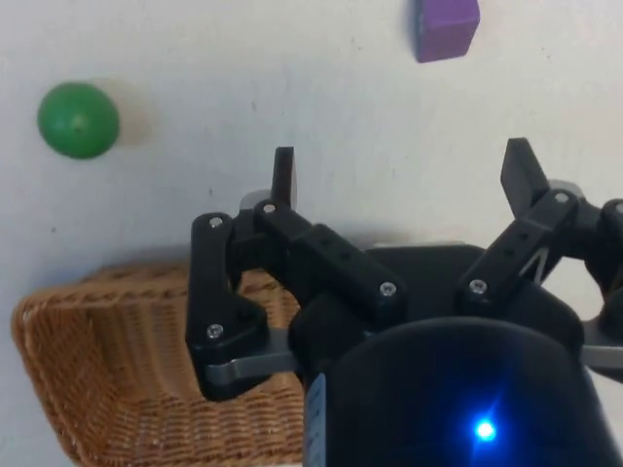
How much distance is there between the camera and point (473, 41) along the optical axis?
35.0cm

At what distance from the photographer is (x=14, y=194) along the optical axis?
39.5cm

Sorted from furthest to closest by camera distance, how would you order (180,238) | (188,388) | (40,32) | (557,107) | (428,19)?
(188,388) > (180,238) > (557,107) > (40,32) > (428,19)

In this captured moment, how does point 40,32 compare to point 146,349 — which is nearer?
point 40,32

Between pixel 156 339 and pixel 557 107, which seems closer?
pixel 557 107

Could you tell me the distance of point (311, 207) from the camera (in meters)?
0.411

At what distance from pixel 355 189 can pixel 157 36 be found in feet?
0.515

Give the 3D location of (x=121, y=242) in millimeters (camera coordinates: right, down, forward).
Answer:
(-136, -1, 421)

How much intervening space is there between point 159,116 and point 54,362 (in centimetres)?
18.8

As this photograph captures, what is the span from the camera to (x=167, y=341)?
18.21 inches

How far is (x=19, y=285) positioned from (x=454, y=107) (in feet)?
1.090

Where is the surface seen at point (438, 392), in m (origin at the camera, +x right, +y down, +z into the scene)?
(0.022, 0.027, 0.106)

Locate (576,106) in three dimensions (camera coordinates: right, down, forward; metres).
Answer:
(0.166, -0.087, 0.377)

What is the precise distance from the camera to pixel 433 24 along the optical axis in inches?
12.29

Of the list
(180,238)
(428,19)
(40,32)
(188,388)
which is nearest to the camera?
(428,19)

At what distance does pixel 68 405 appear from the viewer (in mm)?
434

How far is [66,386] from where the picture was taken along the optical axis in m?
0.431

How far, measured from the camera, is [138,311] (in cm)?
44.4

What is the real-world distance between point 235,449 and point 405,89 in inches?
12.15

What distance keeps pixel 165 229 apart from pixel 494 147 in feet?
0.754

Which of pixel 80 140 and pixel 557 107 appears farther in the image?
pixel 557 107

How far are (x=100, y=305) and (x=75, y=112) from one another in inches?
4.74

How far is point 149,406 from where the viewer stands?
1.648ft
